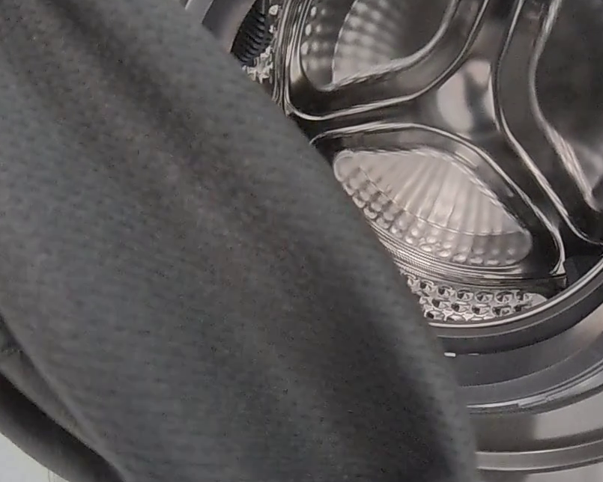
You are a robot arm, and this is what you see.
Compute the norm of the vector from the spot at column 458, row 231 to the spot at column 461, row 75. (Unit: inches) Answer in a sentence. The segment joining the spot at column 458, row 231 and the spot at column 461, row 75 has a length of 7.9 inches.
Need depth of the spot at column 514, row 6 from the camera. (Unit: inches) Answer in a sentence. From where the picture was taken, the spot at column 514, row 6 is about 13.2 inches away.
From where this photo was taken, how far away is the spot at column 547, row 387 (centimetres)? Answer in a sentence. In this image, the depth of the spot at column 547, row 387 is roughly 19.6 centimetres.
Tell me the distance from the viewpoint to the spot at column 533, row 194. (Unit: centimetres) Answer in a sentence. The spot at column 533, row 194 sits 41.3 centimetres from the camera.
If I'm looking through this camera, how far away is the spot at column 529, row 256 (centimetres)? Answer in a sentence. Along the camera's viewing axis, the spot at column 529, row 256 is 45.6 centimetres out.
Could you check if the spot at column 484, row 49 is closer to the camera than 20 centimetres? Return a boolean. false
